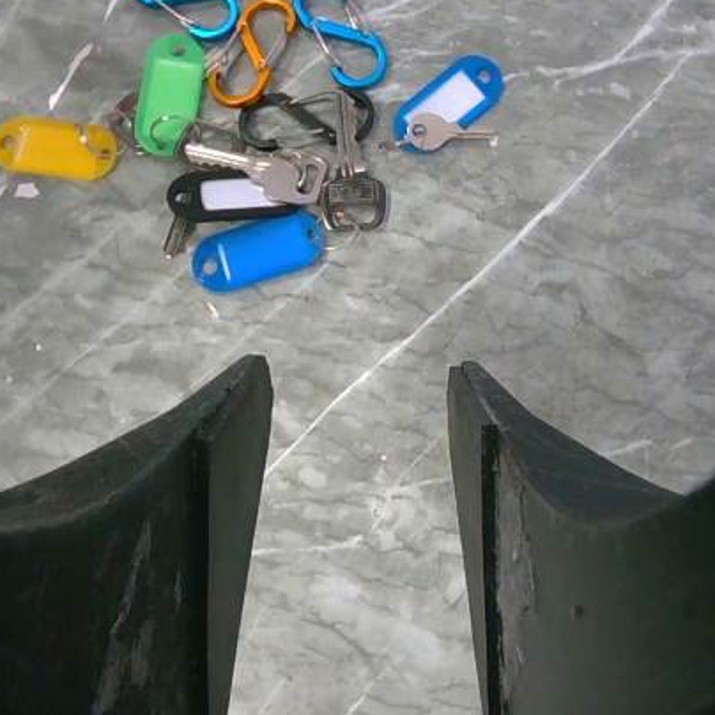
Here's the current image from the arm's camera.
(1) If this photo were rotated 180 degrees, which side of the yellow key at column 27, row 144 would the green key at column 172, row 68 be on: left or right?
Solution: Left.
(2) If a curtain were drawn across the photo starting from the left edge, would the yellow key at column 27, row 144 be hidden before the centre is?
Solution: Yes.
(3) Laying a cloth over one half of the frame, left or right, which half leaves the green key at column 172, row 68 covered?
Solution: Left.
